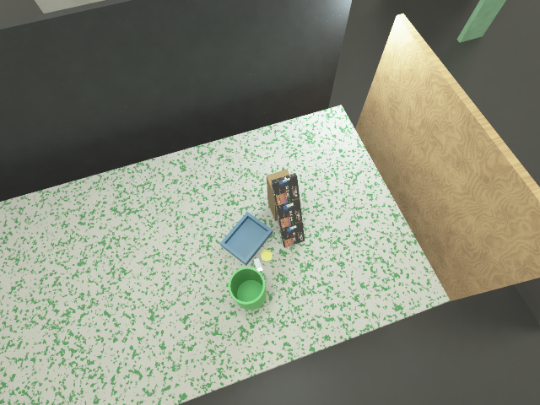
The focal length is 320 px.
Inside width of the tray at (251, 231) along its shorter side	3 in
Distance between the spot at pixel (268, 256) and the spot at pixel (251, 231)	3 in
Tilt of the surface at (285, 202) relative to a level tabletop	66 deg
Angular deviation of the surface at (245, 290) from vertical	90 deg
